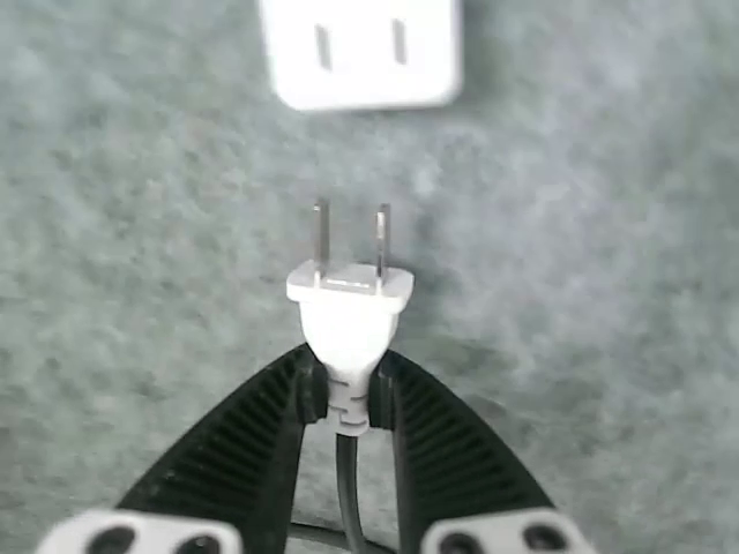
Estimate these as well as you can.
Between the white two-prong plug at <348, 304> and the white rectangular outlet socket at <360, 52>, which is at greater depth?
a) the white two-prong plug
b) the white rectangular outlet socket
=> a
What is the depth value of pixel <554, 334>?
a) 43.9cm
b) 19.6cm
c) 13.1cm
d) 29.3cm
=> c
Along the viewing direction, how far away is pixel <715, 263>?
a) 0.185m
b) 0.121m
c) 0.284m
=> b
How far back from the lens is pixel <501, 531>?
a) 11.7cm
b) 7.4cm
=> b
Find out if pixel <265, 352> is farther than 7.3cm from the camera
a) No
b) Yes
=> b
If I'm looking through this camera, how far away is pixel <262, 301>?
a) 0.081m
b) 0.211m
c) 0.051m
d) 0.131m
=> d
